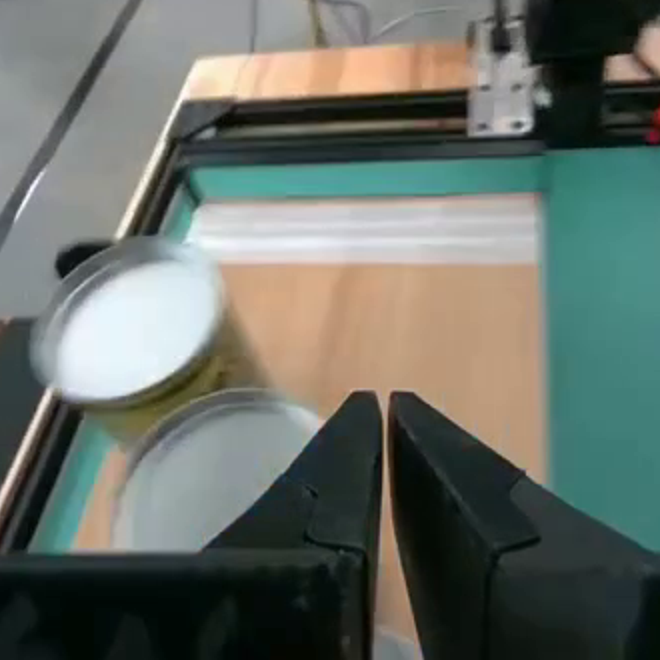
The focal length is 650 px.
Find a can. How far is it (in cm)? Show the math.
Pixel: (139, 349)
Edges: (40, 379), (225, 297)
Apparent size = sqrt((225 - 40)^2 + (379 - 297)^2) = 202 px
Actual size: about 6.6 cm
Distance = focal length * actual size / apparent size = 650 * 6.6 / 202 = 21.2 cm
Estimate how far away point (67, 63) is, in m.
2.464
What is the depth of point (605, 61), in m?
0.501
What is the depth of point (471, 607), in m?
0.063
